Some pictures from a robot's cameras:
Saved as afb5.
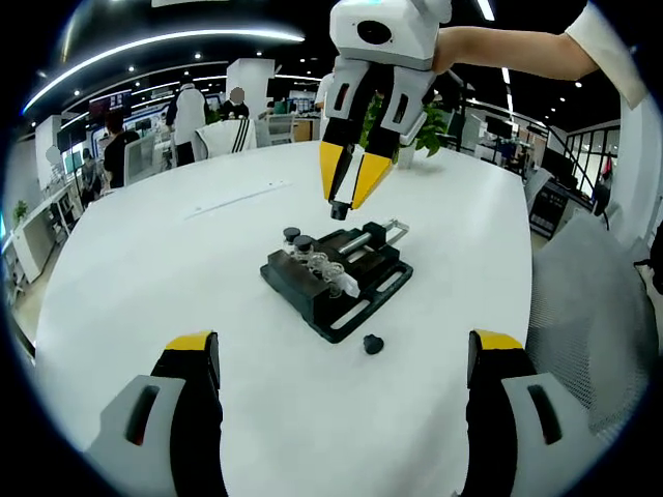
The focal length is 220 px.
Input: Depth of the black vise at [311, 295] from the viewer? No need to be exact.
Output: 192 mm.
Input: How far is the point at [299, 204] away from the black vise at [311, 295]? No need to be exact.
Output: 298 mm.
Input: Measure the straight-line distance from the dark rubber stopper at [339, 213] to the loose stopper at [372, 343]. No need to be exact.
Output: 120 mm.
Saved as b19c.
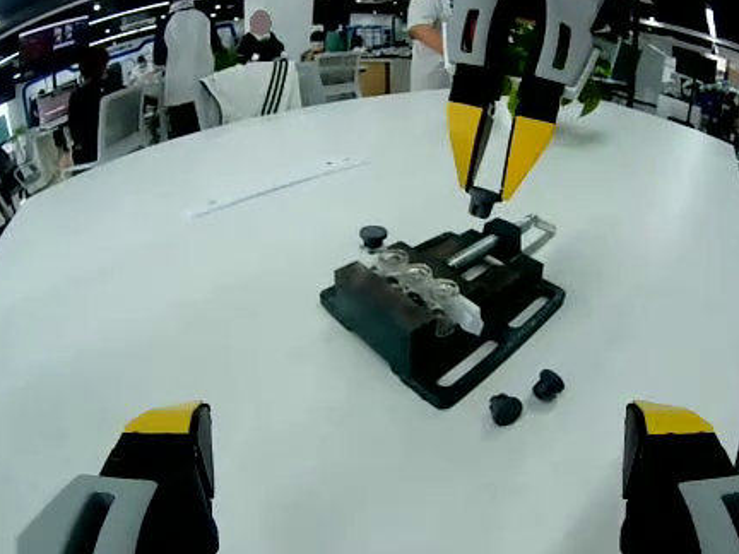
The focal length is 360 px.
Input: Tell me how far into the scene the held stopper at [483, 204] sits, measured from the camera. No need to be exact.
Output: 191 mm.
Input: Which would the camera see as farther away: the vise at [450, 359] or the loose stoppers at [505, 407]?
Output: The vise.
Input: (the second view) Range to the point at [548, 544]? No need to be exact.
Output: 123 mm.
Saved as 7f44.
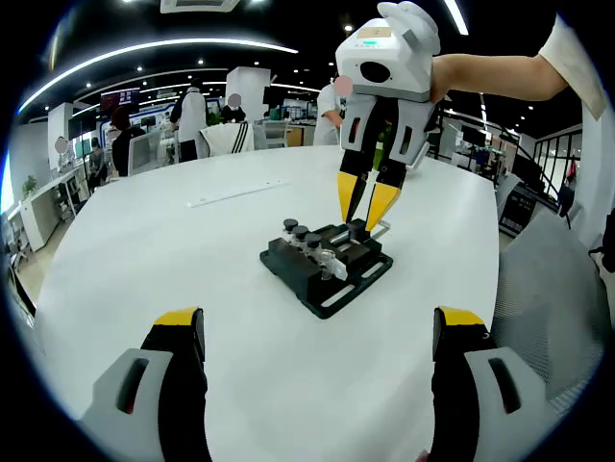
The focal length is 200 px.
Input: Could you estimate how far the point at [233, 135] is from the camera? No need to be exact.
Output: 1029 mm.
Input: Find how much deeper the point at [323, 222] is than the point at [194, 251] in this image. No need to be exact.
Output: 115 mm.
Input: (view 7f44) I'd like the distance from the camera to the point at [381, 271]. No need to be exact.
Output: 270 mm.
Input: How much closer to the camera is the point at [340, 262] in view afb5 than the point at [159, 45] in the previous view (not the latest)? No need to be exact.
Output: 1237 mm.
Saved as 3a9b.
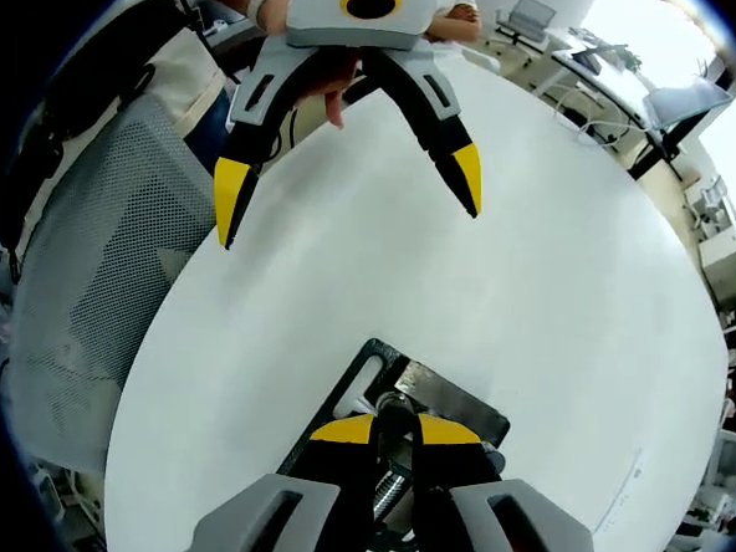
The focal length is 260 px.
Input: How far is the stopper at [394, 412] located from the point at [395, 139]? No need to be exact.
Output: 265 mm.
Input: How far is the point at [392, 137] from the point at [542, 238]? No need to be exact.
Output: 197 mm.
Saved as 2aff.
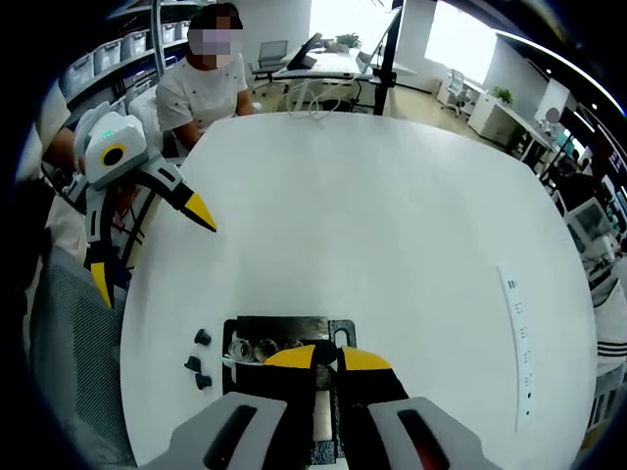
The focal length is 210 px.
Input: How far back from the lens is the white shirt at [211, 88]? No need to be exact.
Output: 488 mm.
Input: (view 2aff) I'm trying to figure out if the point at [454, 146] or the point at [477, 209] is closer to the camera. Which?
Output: The point at [477, 209].
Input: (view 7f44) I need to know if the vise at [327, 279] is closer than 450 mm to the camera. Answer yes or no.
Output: Yes.
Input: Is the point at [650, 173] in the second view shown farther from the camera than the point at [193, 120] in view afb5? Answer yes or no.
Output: No.
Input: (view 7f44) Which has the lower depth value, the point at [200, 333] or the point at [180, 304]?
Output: The point at [200, 333].
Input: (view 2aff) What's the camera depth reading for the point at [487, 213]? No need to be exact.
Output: 308 mm.
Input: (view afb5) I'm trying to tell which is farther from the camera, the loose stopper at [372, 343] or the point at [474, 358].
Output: The loose stopper at [372, 343].
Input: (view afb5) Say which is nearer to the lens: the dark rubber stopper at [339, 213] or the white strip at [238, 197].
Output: The dark rubber stopper.
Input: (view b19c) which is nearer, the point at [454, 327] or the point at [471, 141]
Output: The point at [471, 141].
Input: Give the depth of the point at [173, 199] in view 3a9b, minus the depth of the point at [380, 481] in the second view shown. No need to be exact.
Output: 34 mm.
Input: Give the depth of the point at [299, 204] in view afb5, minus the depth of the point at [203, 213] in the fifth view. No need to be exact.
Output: 260 mm.
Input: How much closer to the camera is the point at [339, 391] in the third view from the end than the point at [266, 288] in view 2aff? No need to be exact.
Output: 91 mm.
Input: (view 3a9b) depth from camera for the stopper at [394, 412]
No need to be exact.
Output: 118 mm.
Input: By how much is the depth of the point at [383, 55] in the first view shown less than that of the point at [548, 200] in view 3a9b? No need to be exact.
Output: 128 mm.
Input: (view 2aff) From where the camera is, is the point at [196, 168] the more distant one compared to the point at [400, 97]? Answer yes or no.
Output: No.
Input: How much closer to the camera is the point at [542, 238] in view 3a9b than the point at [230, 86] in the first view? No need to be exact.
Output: 3206 mm.
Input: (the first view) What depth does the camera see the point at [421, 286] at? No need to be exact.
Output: 266 mm.
